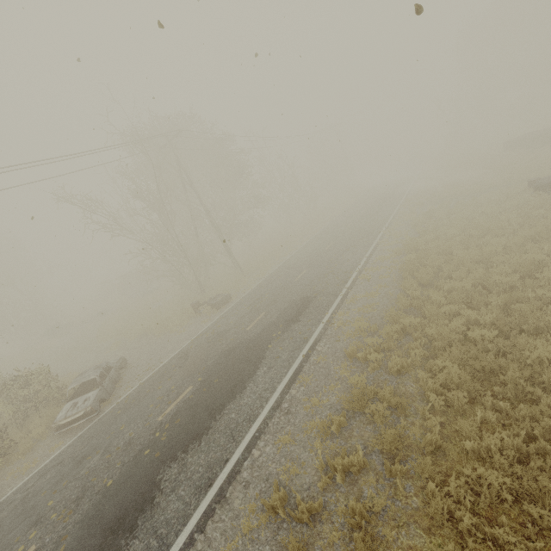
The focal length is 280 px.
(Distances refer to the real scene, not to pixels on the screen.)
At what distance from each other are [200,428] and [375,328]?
635cm

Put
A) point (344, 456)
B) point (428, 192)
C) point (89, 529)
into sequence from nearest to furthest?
point (344, 456) → point (89, 529) → point (428, 192)

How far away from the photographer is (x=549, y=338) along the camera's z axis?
6.50 meters

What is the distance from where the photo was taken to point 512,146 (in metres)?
27.2

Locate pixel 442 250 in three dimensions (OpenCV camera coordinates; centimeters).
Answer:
(764, -116, 1263)

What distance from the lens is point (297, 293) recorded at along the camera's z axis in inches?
571

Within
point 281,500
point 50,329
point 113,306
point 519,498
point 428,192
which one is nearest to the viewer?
point 519,498

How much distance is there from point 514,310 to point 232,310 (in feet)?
41.0

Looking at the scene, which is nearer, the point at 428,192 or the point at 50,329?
the point at 428,192

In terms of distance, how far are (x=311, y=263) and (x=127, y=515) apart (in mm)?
14851

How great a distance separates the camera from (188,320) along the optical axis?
698 inches

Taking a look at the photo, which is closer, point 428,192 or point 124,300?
point 428,192

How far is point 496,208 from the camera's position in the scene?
14.8 meters

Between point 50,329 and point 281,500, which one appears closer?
point 281,500

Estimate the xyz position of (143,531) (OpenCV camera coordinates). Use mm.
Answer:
(-2773, 5375, 5781)

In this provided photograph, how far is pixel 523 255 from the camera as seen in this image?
33.1 ft

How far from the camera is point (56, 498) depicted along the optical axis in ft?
24.7

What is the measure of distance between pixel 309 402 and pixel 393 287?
659cm

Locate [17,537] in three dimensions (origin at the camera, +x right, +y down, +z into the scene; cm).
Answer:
(-632, 643, 676)

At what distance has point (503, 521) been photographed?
158 inches

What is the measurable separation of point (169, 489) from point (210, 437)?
4.58ft
